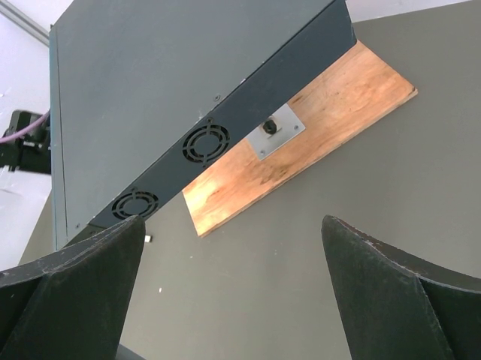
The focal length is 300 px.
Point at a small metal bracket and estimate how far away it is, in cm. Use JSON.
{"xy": [264, 144], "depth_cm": 54.5}
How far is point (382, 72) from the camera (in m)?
0.49
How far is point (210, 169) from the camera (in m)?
0.59
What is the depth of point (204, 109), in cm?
20.3
